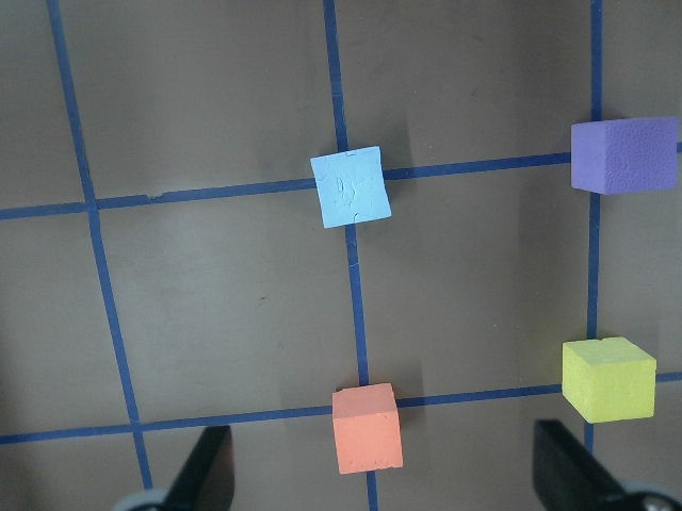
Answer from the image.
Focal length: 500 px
[INFO] width of the pale sky-blue foam cube: 5.5 cm
